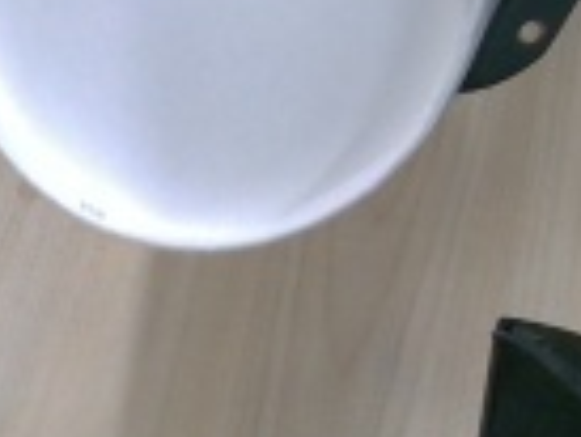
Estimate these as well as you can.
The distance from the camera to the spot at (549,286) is 23.0 centimeters.
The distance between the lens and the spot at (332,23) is 9.2 centimeters.
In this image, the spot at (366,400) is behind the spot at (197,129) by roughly 11.0 centimeters.
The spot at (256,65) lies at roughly 9.3 centimeters from the camera.
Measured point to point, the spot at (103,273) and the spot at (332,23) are 12.3 centimeters apart.
